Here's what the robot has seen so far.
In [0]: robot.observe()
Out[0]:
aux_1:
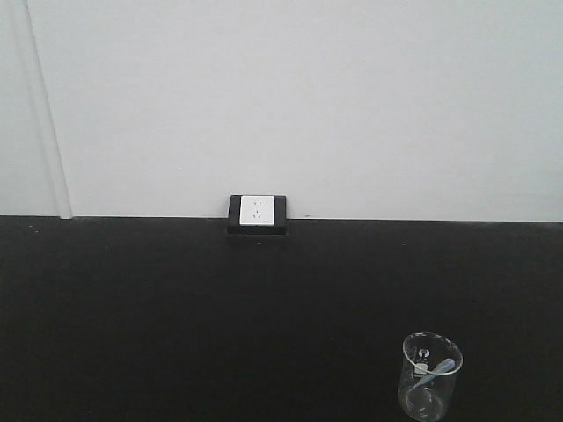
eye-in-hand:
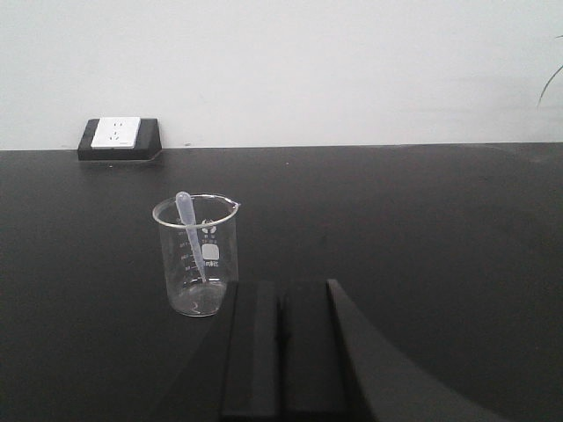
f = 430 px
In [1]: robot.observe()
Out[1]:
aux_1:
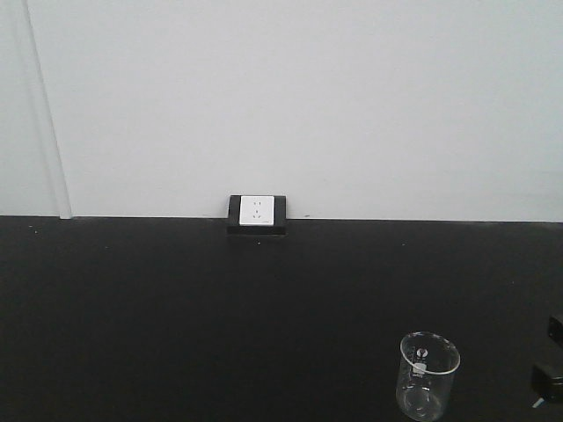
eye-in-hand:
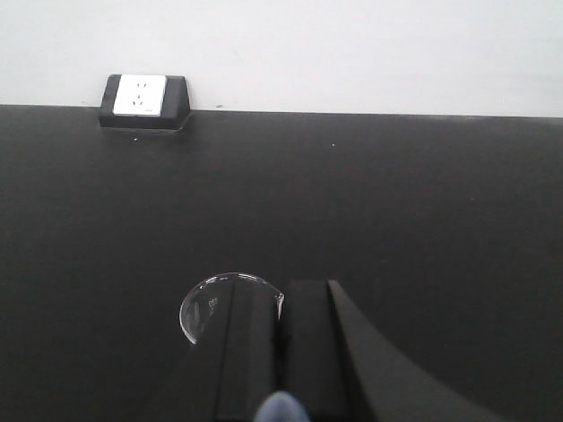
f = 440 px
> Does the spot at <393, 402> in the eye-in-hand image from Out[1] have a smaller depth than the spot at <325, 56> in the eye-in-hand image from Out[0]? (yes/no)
yes
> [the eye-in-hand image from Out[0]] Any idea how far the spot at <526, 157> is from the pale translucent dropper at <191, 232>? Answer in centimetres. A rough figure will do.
74 centimetres
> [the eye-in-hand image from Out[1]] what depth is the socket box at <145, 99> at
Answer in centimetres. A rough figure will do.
80 centimetres
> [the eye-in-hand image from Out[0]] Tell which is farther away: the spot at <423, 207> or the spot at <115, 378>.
the spot at <423, 207>
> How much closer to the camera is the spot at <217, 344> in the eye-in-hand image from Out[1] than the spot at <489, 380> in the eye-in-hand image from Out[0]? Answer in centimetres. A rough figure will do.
23 centimetres
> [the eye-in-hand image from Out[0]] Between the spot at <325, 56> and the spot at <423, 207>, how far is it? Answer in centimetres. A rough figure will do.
42 centimetres
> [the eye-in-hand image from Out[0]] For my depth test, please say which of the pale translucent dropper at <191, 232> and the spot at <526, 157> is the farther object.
the spot at <526, 157>
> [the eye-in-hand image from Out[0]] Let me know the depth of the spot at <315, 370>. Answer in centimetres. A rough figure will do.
9 centimetres
